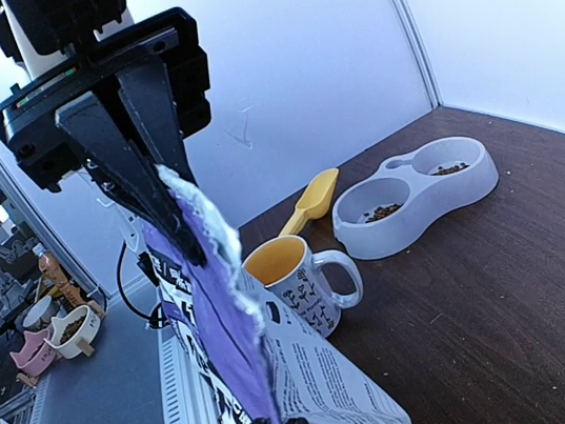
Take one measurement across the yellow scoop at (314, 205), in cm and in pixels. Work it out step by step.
Real size ≈ 5.7 cm
Edges: (301, 197), (326, 213)
Apparent size = √((326 - 301)² + (213 - 197)²) = 30 px
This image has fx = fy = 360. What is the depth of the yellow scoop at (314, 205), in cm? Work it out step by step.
Depth = focal length · real size / apparent size = 360 · 5.7 / 30 = 68.4 cm
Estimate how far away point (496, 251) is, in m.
0.403
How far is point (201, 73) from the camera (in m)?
0.167
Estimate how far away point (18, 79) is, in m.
0.563
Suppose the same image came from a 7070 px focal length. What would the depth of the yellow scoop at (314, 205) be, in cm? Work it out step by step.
Depth = focal length · real size / apparent size = 7070 · 5.7 / 30 = 1343.3 cm
